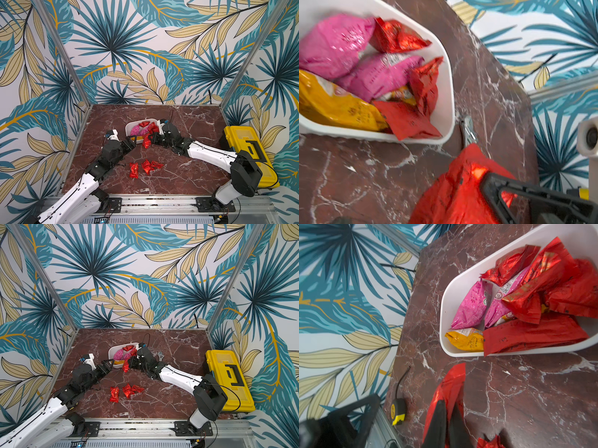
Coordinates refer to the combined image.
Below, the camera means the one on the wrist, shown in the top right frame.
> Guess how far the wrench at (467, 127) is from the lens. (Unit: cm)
Approx. 49.8 cm
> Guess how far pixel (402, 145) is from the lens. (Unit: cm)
Approx. 36.5 cm
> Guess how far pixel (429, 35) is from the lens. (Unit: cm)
Approx. 36.5 cm
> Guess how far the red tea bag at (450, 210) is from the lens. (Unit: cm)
Approx. 19.3 cm
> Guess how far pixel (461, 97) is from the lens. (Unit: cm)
Approx. 52.9 cm
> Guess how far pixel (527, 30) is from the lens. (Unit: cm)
Approx. 68.7 cm
